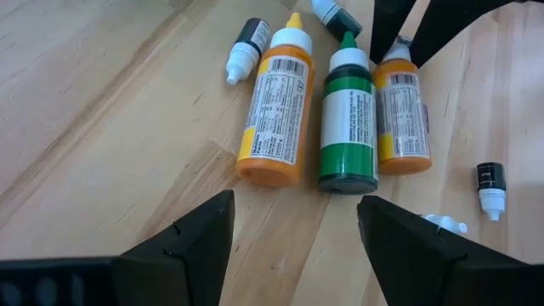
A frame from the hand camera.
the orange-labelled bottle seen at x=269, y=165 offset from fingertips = Left 0.013 metres, up 0.004 metres, forward 0.030 metres.
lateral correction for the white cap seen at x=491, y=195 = Right.
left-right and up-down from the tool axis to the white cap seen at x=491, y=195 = Right 0.168 metres, down 0.052 metres.
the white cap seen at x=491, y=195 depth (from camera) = 0.223 metres.
